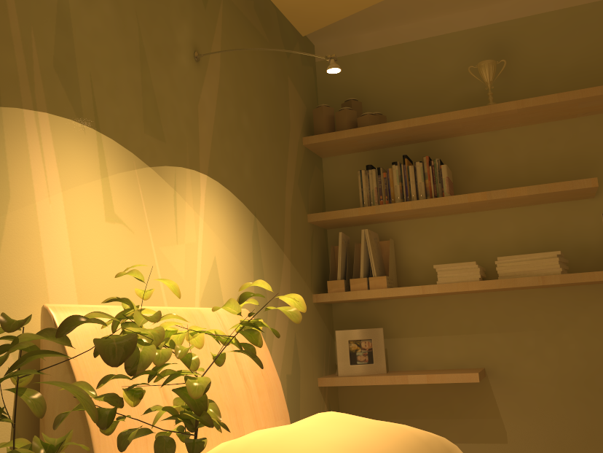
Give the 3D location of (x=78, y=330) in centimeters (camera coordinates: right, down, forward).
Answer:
(-50, 23, 144)

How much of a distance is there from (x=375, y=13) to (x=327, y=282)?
1.41m

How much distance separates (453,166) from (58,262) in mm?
2269

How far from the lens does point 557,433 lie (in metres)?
2.99

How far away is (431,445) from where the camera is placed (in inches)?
67.2

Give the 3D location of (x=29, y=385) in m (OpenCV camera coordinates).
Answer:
(-0.59, 0.35, 1.41)

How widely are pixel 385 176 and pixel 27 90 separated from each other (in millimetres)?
1999

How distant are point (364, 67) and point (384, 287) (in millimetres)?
1256

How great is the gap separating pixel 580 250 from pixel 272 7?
1860 mm

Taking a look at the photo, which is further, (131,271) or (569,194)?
(569,194)

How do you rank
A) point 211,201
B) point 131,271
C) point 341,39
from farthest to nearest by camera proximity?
point 341,39
point 211,201
point 131,271

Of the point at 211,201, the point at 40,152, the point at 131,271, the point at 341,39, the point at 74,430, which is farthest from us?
the point at 341,39

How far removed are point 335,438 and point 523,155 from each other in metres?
2.13

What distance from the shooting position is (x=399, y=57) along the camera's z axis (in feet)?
11.4

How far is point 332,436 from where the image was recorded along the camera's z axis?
5.08 feet

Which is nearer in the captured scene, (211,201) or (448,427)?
(211,201)

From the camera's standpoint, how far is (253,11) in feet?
9.43

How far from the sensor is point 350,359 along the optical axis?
3.14 metres

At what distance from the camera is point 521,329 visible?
310 cm

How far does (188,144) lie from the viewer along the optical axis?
7.18 ft

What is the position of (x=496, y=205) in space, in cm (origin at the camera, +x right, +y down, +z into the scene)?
(93, -10, 309)

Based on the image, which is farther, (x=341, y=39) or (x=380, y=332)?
(x=341, y=39)

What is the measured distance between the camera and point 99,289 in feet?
5.45
